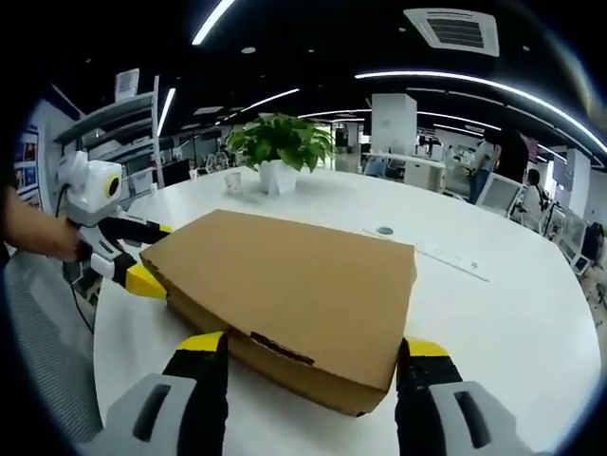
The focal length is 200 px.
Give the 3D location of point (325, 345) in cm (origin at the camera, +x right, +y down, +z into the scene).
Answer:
(0.7, 5.2, 9.4)

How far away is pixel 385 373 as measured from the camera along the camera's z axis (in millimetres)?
77

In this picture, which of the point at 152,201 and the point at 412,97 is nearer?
the point at 152,201

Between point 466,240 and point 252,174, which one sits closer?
point 466,240

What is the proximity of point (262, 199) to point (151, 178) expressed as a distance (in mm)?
1924

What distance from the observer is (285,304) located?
12.1 centimetres

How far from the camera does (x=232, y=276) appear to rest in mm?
147

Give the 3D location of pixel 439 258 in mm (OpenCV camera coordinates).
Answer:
(240, 28, 325)

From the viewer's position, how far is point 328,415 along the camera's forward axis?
12.5 cm

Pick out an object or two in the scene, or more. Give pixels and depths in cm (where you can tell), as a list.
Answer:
- grey mesh chair [38,381]
- box [294,275]: 14.7 cm
- plant [275,142]: 59.0 cm

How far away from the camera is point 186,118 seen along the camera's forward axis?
441.0cm

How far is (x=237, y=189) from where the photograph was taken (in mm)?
757

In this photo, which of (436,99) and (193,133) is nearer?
(436,99)

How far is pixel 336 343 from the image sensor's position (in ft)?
0.312

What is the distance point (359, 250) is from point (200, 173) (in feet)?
17.506

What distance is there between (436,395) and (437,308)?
0.718ft

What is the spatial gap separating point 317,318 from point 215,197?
2.584 feet

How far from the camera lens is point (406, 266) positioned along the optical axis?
153 mm
